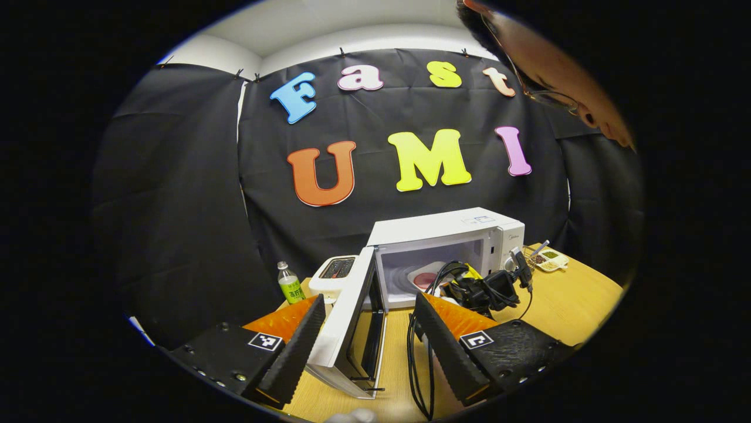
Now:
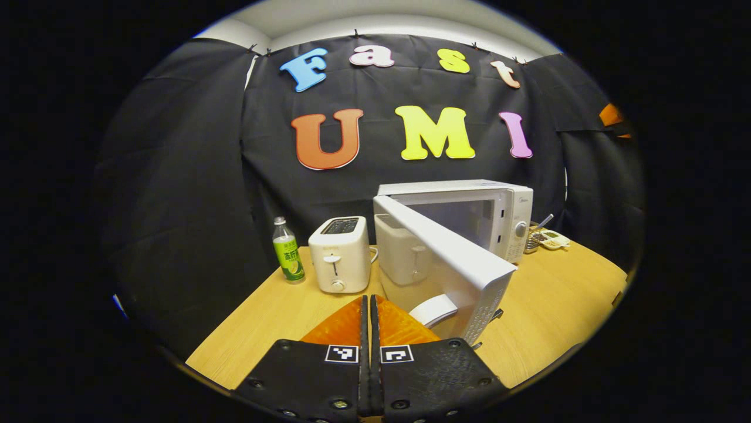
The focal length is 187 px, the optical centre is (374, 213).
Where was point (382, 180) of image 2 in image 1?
[379, 214]
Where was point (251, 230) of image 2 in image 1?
[260, 263]
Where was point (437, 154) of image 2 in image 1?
[433, 182]
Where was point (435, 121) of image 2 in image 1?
[429, 146]
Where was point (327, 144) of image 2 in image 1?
[323, 180]
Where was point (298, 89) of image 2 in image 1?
[290, 121]
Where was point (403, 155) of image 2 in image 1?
[398, 187]
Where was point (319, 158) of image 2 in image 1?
[317, 195]
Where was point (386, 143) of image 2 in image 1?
[381, 175]
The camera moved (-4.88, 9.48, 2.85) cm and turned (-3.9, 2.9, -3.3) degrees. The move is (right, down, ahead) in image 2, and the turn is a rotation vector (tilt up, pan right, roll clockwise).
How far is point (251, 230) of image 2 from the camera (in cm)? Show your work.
Same point in image 1: (260, 263)
Lens distortion: too large to triangulate
Depth by eye: about 67.1 cm
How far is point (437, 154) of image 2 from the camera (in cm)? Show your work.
Same point in image 1: (433, 182)
Lens distortion: too large to triangulate
Depth by eye: about 73.0 cm
